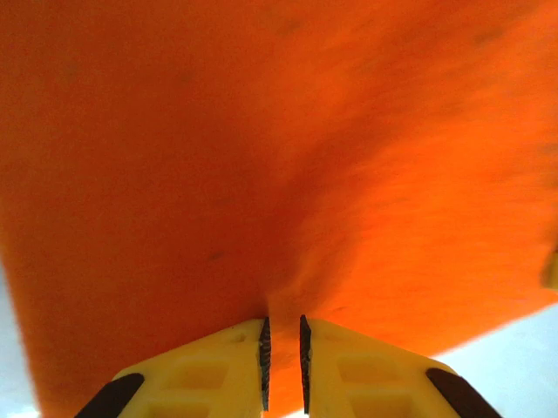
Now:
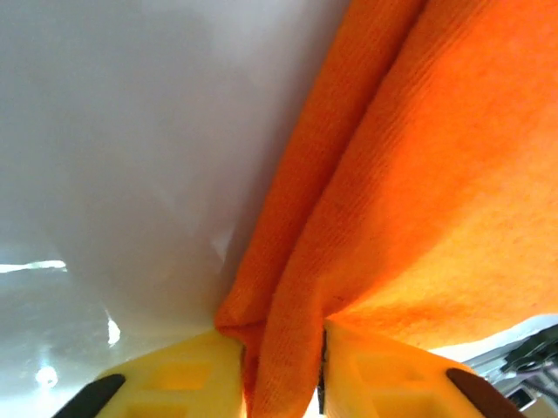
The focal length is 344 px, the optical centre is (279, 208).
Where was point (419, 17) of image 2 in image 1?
out of view
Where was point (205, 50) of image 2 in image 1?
out of view
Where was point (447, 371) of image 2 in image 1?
on the gripper
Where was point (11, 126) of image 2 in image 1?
out of view
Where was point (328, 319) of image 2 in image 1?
on the gripper
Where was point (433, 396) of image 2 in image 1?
on the gripper
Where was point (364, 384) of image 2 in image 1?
on the gripper
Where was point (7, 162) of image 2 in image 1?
out of view
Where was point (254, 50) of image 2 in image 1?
out of view
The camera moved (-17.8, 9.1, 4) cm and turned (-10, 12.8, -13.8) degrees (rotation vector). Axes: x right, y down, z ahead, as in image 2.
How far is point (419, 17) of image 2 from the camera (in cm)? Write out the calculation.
Same point in image 1: out of view, so can't triangulate
Depth ≈ 6.1 cm
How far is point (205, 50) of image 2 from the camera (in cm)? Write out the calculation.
Same point in image 1: out of view, so can't triangulate
Depth ≈ 4.7 cm
